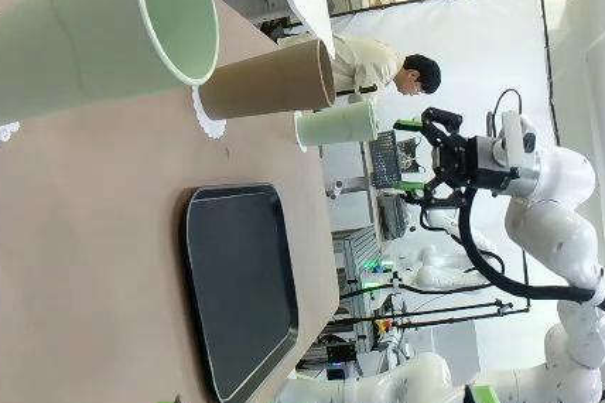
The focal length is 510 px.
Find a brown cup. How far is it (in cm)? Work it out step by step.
Pixel: (286, 79)
Opposite edges: (201, 97), (332, 71)
Apparent size = sqrt((332 - 201)**2 + (97 - 71)**2) = 134 px
Real size ~ 16.6 cm
Distance from the camera = focal length * real size / apparent size = 510 * 16.6 / 134 = 63.2 cm
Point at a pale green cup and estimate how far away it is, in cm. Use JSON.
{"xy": [125, 26], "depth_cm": 19.8}
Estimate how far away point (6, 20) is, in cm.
21.7
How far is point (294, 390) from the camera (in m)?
1.085
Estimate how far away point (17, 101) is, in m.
0.240
